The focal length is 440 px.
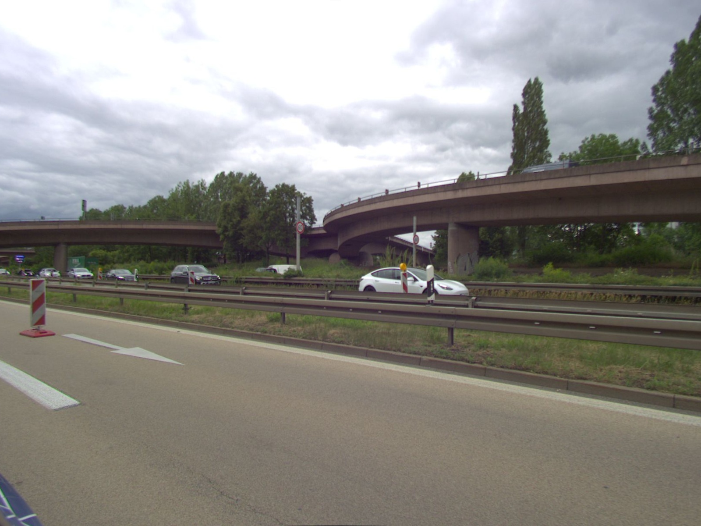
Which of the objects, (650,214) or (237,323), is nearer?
(237,323)

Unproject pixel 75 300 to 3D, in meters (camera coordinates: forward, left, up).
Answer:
(17.04, 10.91, -1.46)

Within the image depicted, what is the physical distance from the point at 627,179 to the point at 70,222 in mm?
70780

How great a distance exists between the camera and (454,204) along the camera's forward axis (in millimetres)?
37072

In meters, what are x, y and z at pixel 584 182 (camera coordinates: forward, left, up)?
(27.16, -14.29, 4.82)

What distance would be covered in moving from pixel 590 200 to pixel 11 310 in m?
31.8

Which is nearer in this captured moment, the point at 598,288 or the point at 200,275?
the point at 598,288

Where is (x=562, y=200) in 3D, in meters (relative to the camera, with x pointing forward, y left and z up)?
(30.54, -14.60, 4.16)

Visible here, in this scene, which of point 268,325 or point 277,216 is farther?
point 277,216

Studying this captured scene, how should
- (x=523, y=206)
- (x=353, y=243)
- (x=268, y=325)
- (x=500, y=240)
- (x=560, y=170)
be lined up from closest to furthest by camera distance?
(x=268, y=325), (x=560, y=170), (x=523, y=206), (x=500, y=240), (x=353, y=243)

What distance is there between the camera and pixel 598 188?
90.9 ft

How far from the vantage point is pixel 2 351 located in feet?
25.5

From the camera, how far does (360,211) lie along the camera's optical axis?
156ft

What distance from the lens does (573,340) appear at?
653cm

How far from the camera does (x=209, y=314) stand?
1135 cm

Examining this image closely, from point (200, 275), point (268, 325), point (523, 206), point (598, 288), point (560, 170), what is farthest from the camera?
point (523, 206)

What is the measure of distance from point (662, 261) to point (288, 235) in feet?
127

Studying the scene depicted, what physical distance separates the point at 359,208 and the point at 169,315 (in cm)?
3692

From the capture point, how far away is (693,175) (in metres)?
23.3

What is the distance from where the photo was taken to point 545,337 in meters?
6.87

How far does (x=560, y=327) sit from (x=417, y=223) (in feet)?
121

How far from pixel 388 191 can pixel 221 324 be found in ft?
118

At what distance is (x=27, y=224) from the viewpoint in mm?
64999
